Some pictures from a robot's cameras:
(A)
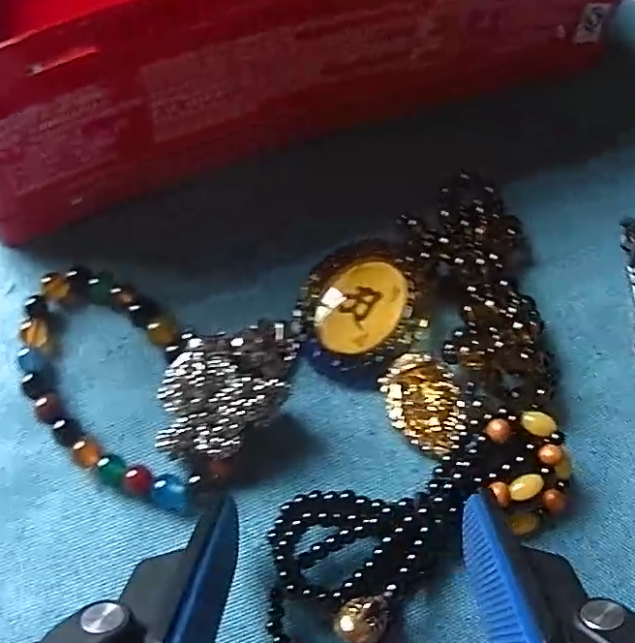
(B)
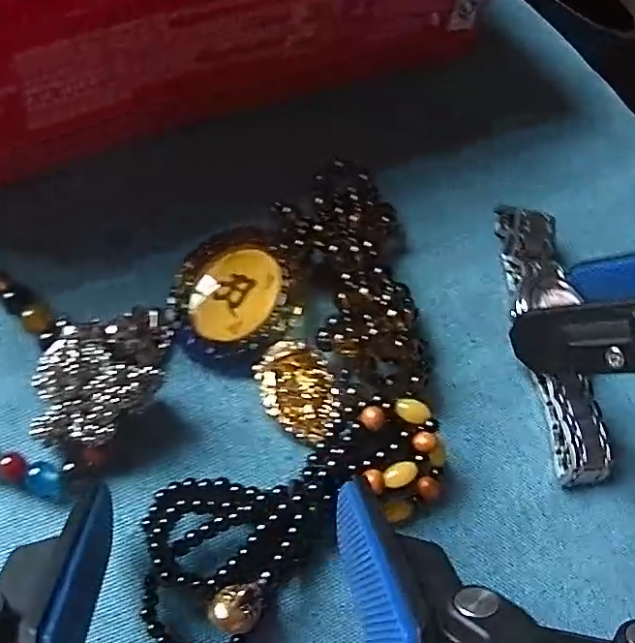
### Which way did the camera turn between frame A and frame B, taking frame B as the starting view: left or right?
Left

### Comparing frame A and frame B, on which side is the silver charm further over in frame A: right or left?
Right

